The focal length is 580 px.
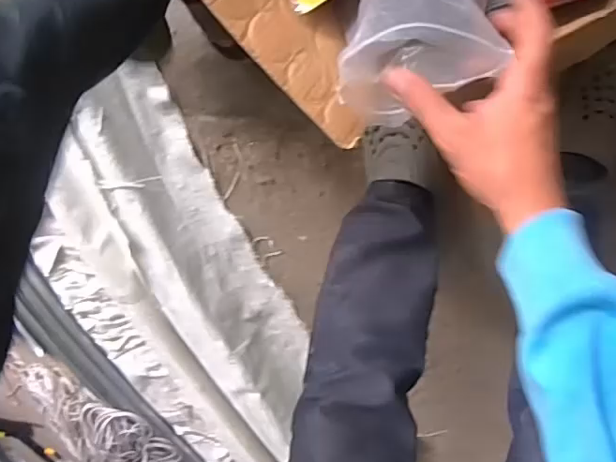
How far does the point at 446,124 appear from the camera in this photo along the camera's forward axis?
0.367 m

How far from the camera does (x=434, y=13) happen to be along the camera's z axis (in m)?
0.367

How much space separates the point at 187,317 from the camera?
118.0cm

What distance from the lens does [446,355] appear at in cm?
139.1

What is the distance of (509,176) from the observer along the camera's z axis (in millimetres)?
353

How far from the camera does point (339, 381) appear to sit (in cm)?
57.5

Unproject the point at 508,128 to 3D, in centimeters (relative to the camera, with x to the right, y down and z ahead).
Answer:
(12.9, -6.7, 35.5)

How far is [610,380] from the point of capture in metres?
0.306

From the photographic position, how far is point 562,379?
311mm

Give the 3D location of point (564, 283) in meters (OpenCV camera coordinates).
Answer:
(0.155, 0.033, 0.326)

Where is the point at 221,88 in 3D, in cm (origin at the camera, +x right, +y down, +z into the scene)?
(-13.8, -21.9, 87.8)

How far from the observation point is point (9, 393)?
1.997m
